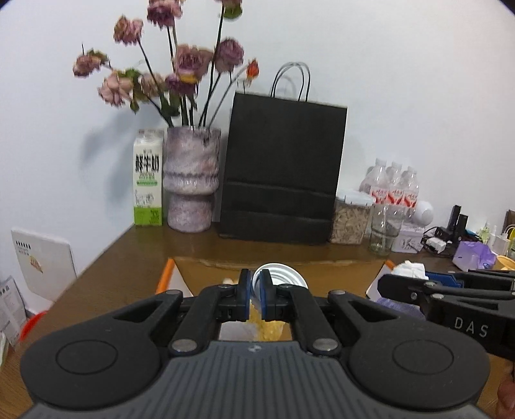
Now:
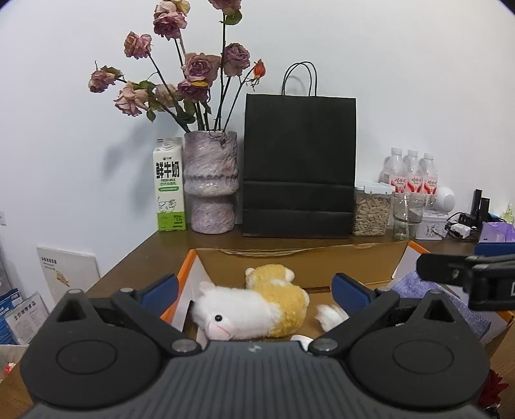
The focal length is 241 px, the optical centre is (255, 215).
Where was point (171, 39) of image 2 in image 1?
[164, 27]
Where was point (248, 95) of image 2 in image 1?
[236, 94]
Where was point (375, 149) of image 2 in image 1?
[359, 158]
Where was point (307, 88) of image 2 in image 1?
[298, 90]
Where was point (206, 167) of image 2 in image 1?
[187, 164]
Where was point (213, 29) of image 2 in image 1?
[208, 19]
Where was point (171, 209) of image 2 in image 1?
[148, 205]
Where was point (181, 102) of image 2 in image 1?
[167, 93]
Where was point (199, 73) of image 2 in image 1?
[189, 67]
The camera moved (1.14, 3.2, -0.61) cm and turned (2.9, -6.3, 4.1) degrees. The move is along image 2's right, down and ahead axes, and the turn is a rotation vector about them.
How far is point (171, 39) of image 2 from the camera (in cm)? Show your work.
Same point in image 1: (164, 27)
Lens distortion: too large to triangulate
Depth ≈ 54.1 cm
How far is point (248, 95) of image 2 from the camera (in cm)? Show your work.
Same point in image 1: (236, 94)
Lens distortion: too large to triangulate
Depth ≈ 49.4 cm
